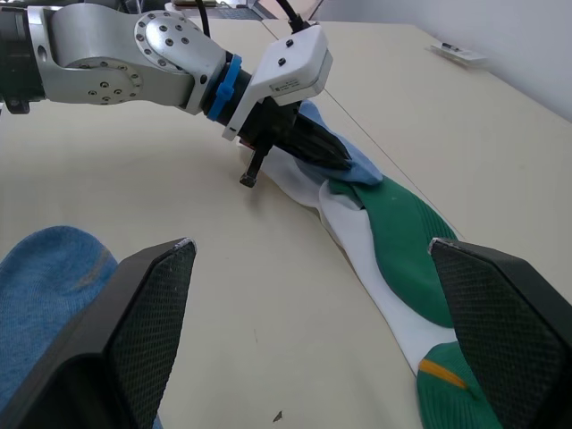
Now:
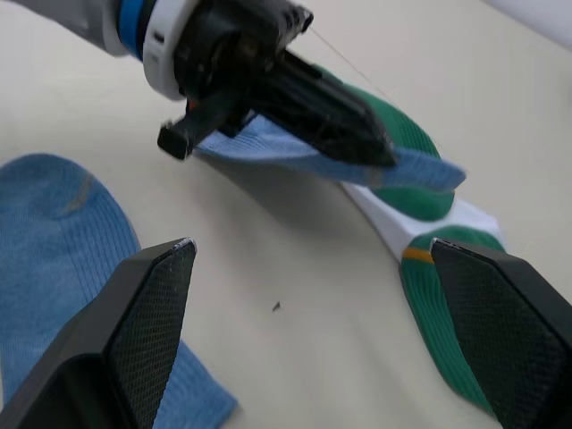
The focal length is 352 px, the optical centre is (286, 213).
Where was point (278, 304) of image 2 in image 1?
[280, 415]
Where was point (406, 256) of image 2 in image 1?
[421, 369]
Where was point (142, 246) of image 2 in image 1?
hidden
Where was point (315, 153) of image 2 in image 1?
moved
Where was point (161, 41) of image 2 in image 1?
moved
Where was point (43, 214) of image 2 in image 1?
[54, 291]
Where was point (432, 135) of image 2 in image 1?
[455, 227]
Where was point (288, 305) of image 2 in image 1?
[290, 417]
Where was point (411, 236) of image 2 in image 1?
[428, 344]
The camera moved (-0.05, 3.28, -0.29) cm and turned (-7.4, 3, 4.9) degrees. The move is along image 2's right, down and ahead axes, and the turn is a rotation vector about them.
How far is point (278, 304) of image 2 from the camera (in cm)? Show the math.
Same point in image 1: (280, 415)
Lens distortion: small
With the camera's turn undone = (280, 415) rotated by (7.4, -3, -4.9) degrees = (277, 359)
Shift in y = 359 - 304 = 55 px
Pixels from centre = 359 - 213 = 146 px
Depth = (focal length * move down - pixels from centre * move ahead) / shift = (352 * 3.28 - 146 * (-0.29)) / 55 = (1154.56 - (-42.34)) / 55 = 1196.9 / 55 = 21.8 cm
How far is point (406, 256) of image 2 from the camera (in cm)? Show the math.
Same point in image 1: (421, 369)
Lens distortion: small
With the camera's turn undone = (421, 369) rotated by (7.4, -3, -4.9) degrees = (405, 305)
Shift in y = 305 - 256 = 49 px
Pixels from centre = 305 - 213 = 92 px
Depth = (focal length * move down - pixels from centre * move ahead) / shift = (352 * 3.28 - 92 * (-0.29)) / 49 = (1154.56 - (-26.68)) / 49 = 1181.24 / 49 = 24.1 cm
